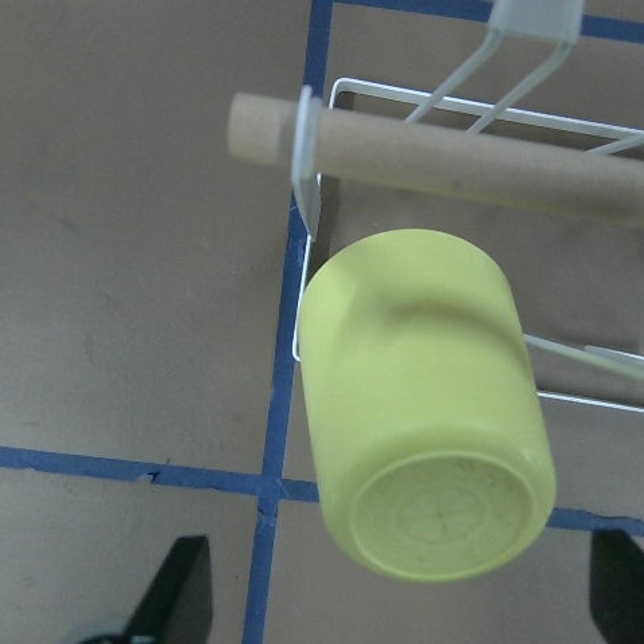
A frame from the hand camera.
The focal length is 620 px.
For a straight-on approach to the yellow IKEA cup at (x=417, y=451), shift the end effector 0.3 centimeters right and 3.1 centimeters up.
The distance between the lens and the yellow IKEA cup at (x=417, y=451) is 13.8 centimeters.
